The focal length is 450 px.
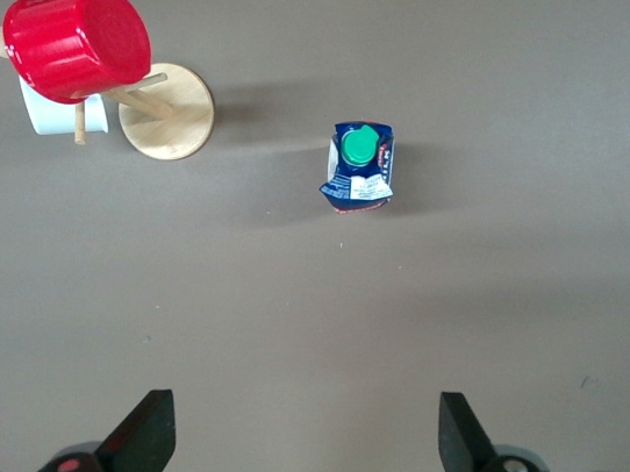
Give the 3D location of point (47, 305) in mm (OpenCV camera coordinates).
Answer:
(-382, 99, 654)

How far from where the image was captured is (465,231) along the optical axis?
1.975 ft

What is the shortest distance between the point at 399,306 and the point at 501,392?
0.194 m

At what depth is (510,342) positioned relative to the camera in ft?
2.010

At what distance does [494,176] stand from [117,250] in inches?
20.70

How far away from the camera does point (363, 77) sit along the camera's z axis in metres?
0.591

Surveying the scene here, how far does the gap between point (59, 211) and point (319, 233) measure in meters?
0.362

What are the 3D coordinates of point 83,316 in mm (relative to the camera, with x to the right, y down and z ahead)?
(-331, 116, 652)

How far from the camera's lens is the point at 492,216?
59.7 cm

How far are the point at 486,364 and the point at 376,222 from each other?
25.5 cm

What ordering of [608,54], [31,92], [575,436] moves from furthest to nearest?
[575,436], [608,54], [31,92]

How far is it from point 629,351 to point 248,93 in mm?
633

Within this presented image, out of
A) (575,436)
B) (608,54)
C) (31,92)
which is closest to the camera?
(31,92)

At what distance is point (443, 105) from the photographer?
0.587 m

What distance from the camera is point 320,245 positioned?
61.8 centimetres

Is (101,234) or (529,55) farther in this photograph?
(101,234)

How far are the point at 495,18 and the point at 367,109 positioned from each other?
19.9 centimetres

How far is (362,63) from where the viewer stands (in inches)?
23.22

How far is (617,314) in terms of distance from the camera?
59.7cm

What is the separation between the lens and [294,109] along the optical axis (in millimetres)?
602

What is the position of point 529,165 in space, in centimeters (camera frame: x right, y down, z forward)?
(28.5, -9.3, 58.7)

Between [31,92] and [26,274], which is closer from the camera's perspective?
[31,92]

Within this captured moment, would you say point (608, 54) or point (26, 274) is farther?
point (26, 274)
